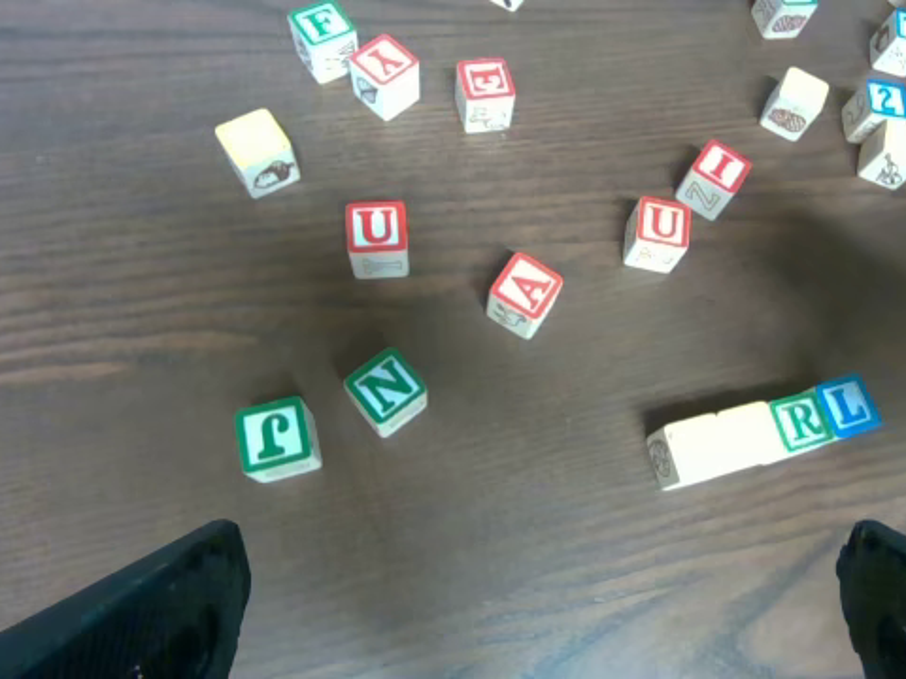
How far in front of the tool tip does the green block at (385, 385) sit along the gripper's pointing direction, ignoring sideways offset (inches)? 7.1 in
From the wrist cam's point of view, where is the cube at (255, 142) relative to the gripper's aim, horizontally and vertically (inches)? left: 5.9 in, then up: 1.0 in
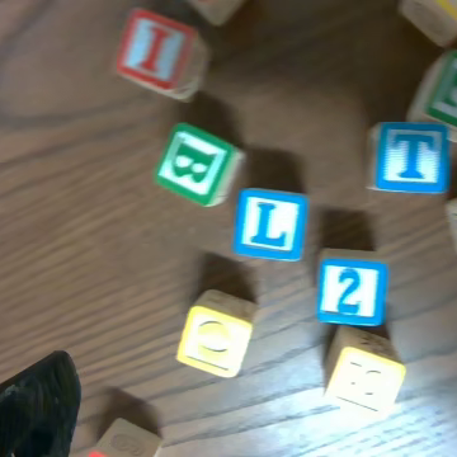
How far in front of the tool tip does the green block at (198, 165) sit along the gripper's pointing direction, ignoring sideways offset (inches)? 4.3 in
From the wrist cam's point of view, where is the green block at (198, 165) relative to the gripper's aim, horizontally and vertically (inches)? left: 1.4 in, then up: 0.7 in
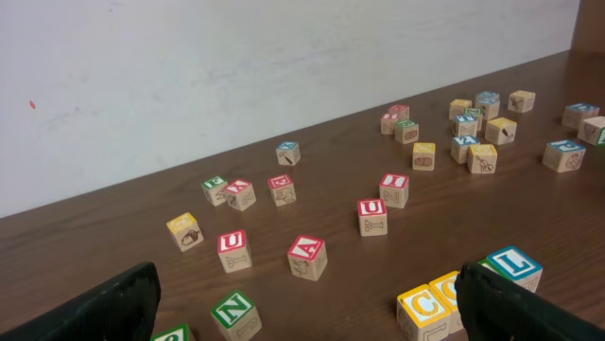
How far in front of the tool tip does the cube at (307, 254) sit along the gripper's pointing direction, ignoring sideways offset (inches)? 6.3 in
From the wrist cam's point of view, where is the green block at (230, 311) relative to the gripper's aim, horizontally and vertically (inches)? left: 2.4 in, then down: 5.7 in
